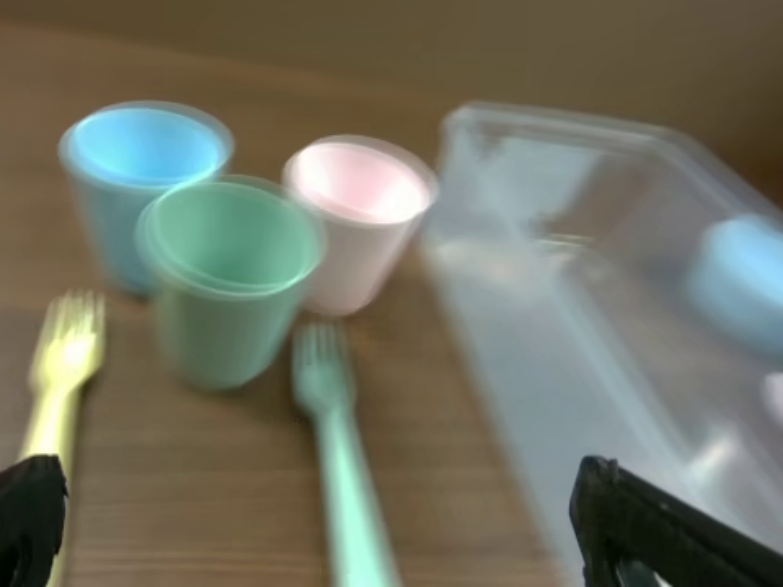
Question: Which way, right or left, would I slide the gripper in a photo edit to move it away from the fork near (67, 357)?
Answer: right

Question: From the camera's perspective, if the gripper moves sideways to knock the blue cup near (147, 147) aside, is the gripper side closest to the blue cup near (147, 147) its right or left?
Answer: left

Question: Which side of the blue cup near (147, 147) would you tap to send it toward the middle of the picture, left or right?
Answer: left

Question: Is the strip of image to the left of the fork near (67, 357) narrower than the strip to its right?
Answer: yes

